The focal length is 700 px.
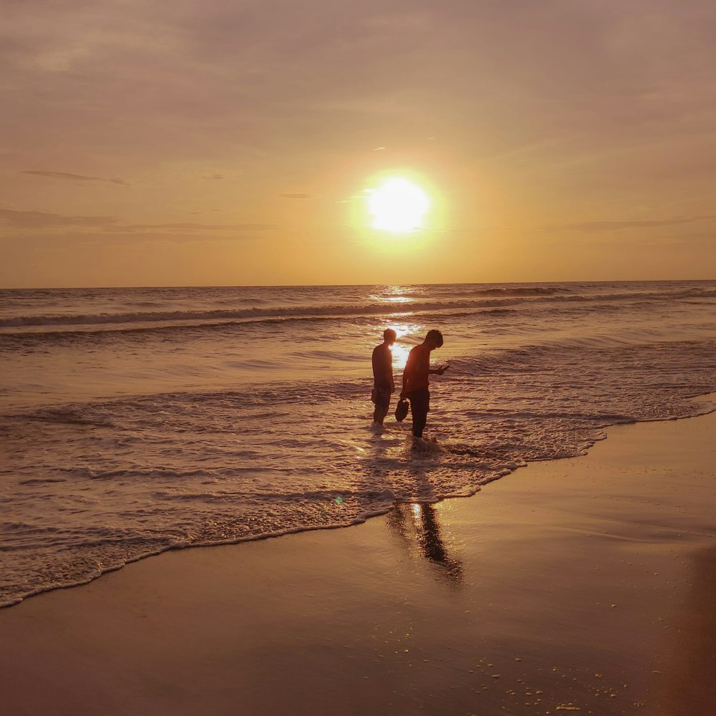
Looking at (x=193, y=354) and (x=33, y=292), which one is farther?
(x=33, y=292)

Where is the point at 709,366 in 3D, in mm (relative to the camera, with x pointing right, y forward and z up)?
(9061, 18172, -212)

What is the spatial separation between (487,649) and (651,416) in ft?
28.5

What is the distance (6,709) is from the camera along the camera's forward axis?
3.61 m

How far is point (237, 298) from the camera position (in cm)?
5706

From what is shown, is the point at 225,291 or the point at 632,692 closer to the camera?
the point at 632,692

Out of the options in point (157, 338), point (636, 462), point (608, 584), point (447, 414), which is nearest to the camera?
point (608, 584)

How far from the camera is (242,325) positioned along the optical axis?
3180 centimetres

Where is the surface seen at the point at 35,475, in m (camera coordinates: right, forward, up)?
(-3.81, 8.33, -1.39)

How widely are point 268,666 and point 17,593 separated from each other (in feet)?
7.25

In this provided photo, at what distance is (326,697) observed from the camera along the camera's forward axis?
3.67 metres

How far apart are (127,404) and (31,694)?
9645mm

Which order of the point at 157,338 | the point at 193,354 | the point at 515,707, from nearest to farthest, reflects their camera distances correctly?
the point at 515,707, the point at 193,354, the point at 157,338

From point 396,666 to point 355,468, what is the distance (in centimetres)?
463

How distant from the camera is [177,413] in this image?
12.3 m

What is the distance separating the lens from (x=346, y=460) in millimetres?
8945

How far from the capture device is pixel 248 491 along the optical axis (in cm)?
757

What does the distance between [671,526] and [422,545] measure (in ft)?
7.30

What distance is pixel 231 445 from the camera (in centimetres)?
988

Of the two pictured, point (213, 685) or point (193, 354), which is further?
point (193, 354)

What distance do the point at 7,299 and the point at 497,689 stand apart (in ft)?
178

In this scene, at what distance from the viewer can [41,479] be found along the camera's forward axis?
816 centimetres

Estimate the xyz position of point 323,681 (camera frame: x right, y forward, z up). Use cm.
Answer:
(-19, 382, -175)
